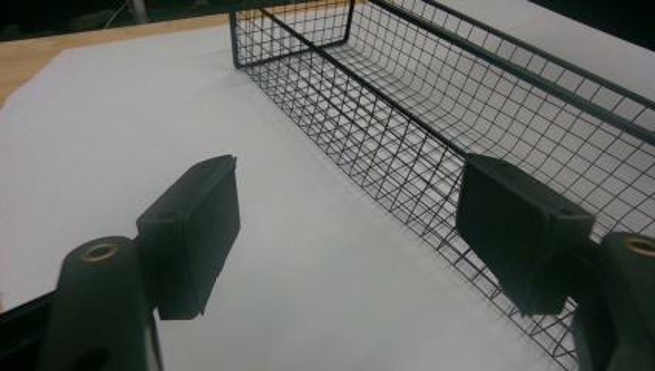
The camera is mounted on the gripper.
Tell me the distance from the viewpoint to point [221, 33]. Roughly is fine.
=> 387 millimetres
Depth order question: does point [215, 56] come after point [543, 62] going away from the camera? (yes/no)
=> no
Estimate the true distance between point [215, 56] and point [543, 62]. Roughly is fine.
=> 408 millimetres
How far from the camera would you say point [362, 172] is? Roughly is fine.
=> 255 millimetres
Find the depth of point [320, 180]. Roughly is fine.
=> 243 millimetres
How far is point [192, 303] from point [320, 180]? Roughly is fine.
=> 172 millimetres
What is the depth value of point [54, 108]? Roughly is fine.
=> 263 millimetres
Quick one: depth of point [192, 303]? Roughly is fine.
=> 76 millimetres
